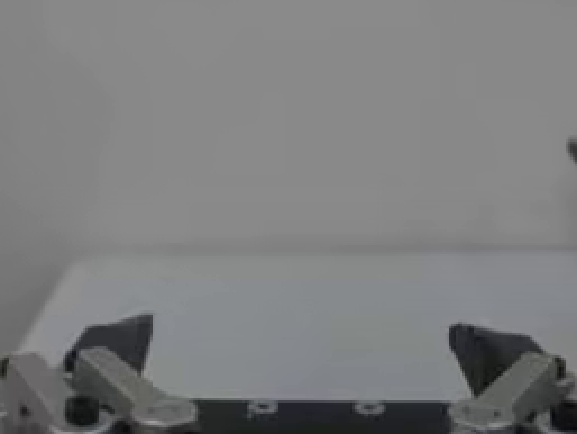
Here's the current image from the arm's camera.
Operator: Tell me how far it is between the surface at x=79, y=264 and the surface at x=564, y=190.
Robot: 38.8 cm.
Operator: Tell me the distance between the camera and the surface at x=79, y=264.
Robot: 59.6 cm.
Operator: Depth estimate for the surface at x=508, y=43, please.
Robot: 53.0 cm.
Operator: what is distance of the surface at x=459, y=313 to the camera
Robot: 51.9 cm.
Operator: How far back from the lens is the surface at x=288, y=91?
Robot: 54.7 cm.
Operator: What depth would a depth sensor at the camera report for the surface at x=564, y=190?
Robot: 58.0 cm.
